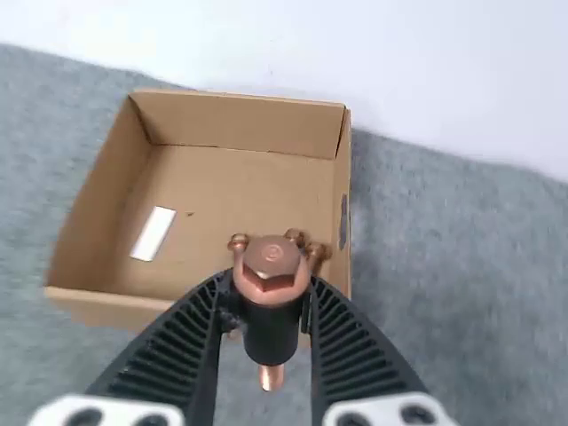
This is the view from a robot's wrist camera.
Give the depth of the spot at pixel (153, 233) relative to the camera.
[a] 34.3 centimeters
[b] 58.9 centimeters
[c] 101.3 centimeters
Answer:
[a]
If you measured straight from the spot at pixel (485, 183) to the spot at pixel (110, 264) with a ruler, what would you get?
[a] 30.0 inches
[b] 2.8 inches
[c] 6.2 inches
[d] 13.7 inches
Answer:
[d]
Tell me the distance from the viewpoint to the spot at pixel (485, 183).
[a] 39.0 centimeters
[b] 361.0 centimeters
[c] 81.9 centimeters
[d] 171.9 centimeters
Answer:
[a]
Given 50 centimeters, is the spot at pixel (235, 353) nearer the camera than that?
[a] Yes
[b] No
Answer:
[a]
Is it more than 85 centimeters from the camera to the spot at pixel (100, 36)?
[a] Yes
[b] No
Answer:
[b]
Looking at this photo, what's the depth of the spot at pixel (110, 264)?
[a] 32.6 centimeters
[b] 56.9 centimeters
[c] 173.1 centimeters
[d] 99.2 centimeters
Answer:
[a]
